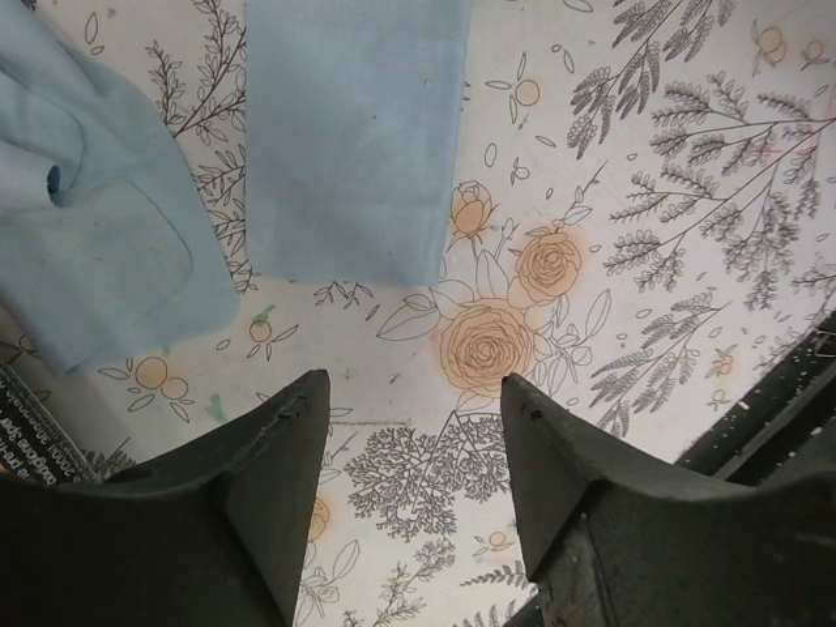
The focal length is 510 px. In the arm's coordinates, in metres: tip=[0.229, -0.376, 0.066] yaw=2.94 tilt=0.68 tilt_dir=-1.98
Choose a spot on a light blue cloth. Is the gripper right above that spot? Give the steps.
Light blue cloth: pixel (355, 81)
Where the gripper would land: (392, 340)
Gap right in the image: about -0.013 m
Gap up in the image: about 0.094 m
Image right, in the arm's axes = (cos(yaw), sin(yaw)) = (cos(2.94), sin(2.94)) = (-0.980, 0.200)
Image up, in the arm's axes = (-sin(yaw), cos(yaw)) = (-0.200, -0.980)
Move = gap right * image right + gap up * image up = -0.013 * (-0.980, 0.200) + 0.094 * (-0.200, -0.980) = (-0.006, -0.095) m
Goal = tip + move = (0.229, -0.376) + (-0.006, -0.095) = (0.223, -0.471) m
Length of the move = sqrt((-0.006)^2 + (-0.095)^2) = 0.095 m
Lined up (within 0.02 m)? 0.095 >= 0.02, so no
